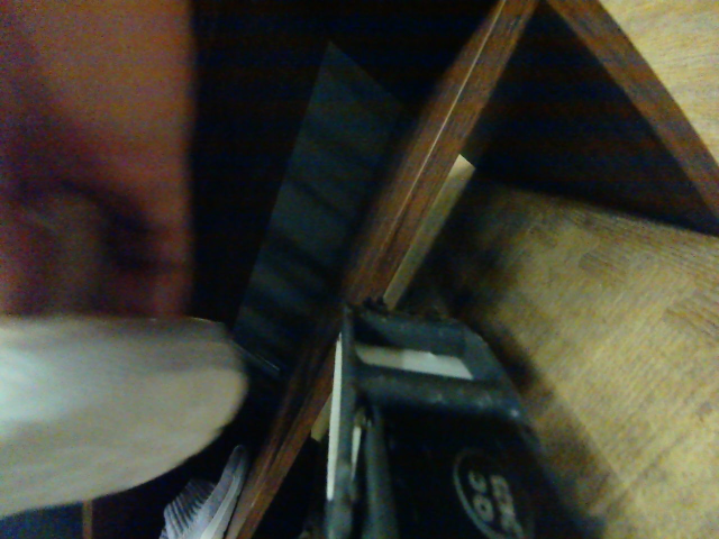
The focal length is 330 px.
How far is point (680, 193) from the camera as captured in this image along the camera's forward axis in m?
0.12

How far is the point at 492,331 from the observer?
0.22 meters

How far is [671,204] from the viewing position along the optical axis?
130mm

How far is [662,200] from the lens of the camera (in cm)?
13.2

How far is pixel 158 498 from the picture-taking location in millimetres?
329

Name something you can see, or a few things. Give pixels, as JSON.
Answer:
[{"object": "blurred pale sole", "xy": [107, 410]}]
